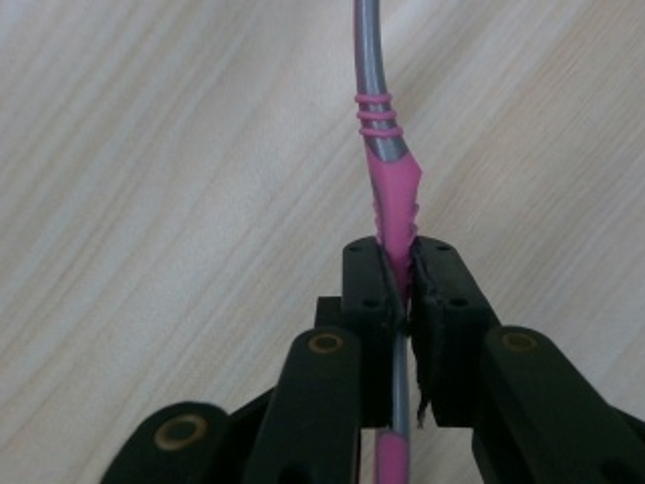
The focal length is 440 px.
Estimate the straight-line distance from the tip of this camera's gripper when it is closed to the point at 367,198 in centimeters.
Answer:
3.9

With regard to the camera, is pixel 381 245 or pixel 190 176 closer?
pixel 381 245

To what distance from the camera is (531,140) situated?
13.8 cm

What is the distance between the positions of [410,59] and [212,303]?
10.5 cm

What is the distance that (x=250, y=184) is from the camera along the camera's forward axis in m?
0.149

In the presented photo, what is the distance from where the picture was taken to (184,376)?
0.504ft

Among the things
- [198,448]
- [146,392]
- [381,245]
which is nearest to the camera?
[198,448]

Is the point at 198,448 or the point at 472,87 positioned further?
the point at 472,87

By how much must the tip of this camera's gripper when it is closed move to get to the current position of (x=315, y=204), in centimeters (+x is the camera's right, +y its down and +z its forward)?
(-2.2, -2.0, 3.4)

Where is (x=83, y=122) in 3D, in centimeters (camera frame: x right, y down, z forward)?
(-8.0, -4.1, 15.5)

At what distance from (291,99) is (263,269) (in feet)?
0.187

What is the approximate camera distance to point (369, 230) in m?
0.145

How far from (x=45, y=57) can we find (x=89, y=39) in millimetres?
16

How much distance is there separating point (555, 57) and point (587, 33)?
1.3 cm

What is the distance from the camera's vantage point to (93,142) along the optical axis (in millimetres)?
155

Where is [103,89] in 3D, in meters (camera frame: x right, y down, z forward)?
(-0.073, -0.051, 0.154)

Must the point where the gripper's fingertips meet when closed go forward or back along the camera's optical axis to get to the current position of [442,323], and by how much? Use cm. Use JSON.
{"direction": "back", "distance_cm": 3.8}

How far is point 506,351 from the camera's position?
0.066 meters

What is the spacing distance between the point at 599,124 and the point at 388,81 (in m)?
0.071

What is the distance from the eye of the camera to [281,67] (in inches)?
5.77

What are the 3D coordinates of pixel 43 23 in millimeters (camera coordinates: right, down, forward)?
(-94, -74, 155)

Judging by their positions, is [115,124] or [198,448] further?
[115,124]

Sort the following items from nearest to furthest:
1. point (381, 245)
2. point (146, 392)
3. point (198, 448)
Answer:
point (198, 448) → point (381, 245) → point (146, 392)

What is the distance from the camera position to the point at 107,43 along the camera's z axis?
153 mm

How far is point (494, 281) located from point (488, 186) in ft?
0.103

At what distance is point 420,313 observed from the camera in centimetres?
8.6

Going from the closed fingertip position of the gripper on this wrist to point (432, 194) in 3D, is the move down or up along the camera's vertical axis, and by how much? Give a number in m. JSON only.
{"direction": "up", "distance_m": 0.023}
